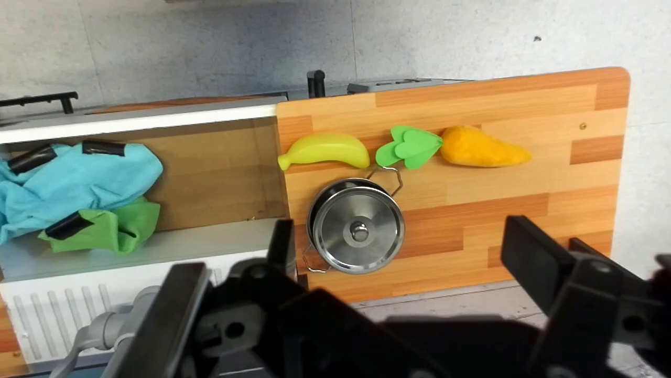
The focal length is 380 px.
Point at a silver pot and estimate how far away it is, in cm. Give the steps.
Pixel: (355, 224)
Opposite edges: (306, 223), (403, 218)
Apparent size = √((403 − 306)² + (223 − 218)²) = 97 px
Physical size ≈ 10.4 cm
Distance from the camera = focal length × physical size ÷ apparent size = 380 × 10.4 ÷ 97 = 40.7 cm
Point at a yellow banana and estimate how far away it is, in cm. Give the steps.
Pixel: (322, 146)
Opposite edges: (287, 152), (366, 149)
Apparent size = √((366 − 287)² + (152 − 149)²) = 79 px
Physical size ≈ 8.4 cm
Distance from the camera = focal length × physical size ÷ apparent size = 380 × 8.4 ÷ 79 = 40.4 cm
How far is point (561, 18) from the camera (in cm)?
96.7
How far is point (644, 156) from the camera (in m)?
1.10
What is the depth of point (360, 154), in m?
0.40
